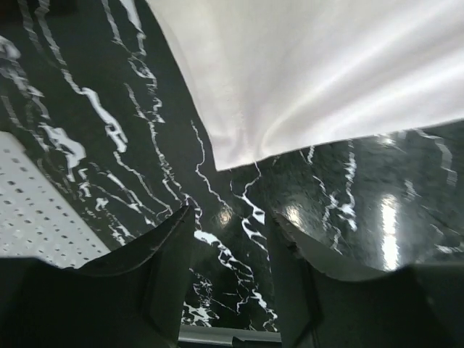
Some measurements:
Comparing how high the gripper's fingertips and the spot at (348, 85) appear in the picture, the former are lower.
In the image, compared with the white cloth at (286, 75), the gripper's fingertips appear lower.
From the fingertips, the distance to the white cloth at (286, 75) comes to 8.3 centimeters.
